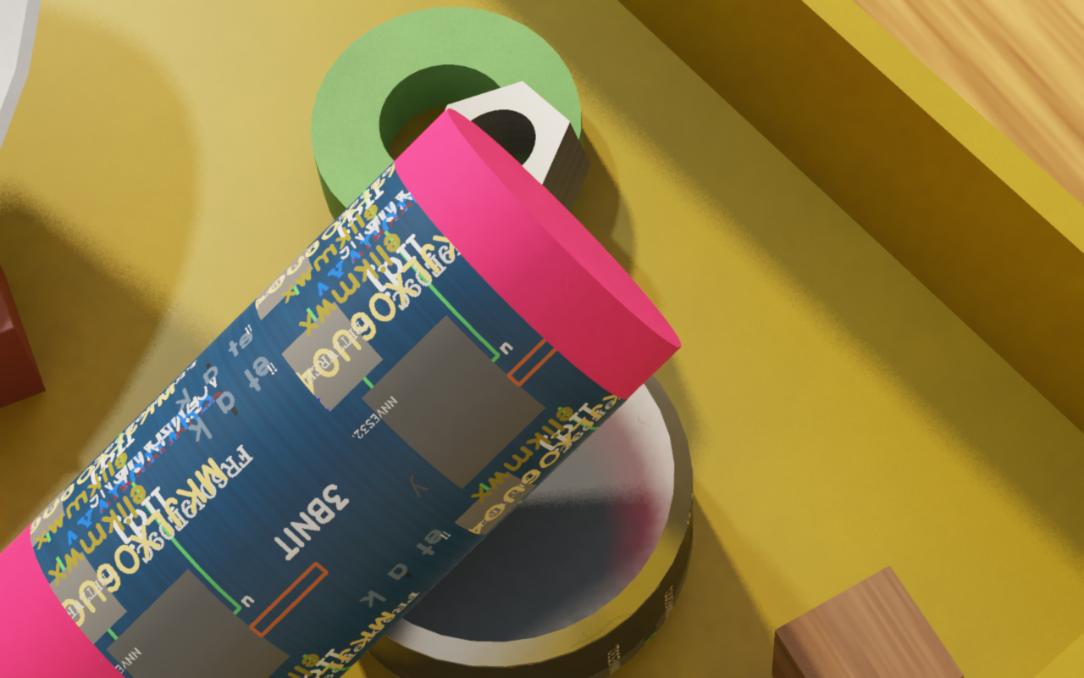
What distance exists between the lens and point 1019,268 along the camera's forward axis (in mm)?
612

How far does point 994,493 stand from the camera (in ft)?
2.088

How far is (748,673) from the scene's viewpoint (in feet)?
2.036

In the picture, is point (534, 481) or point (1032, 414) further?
point (1032, 414)

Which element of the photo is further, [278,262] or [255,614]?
[278,262]

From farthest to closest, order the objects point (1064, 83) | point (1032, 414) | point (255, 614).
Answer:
point (1064, 83), point (1032, 414), point (255, 614)

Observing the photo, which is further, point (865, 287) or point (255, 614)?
point (865, 287)

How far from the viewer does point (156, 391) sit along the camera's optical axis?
0.659 metres

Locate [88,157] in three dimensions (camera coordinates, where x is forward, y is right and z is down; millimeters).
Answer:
(688, -112, -45)

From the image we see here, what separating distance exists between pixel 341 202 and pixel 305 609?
0.142 m

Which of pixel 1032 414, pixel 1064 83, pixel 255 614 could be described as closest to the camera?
pixel 255 614

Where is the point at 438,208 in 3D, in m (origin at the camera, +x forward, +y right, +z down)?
(0.535, -0.020, -0.025)

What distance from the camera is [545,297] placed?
529 millimetres

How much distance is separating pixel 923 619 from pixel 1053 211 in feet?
0.297

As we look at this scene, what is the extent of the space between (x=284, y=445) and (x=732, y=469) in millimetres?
142

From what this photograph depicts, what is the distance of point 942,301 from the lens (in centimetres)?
65.8

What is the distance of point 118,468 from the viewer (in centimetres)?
55.3

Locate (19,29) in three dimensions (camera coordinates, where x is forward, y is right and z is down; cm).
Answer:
(62.6, -11.7, -7.0)

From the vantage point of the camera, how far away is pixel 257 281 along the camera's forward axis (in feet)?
2.199

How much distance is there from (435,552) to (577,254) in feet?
0.216

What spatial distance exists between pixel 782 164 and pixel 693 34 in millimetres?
38

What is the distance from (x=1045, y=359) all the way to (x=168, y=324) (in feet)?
0.677

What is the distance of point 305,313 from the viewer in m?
0.542
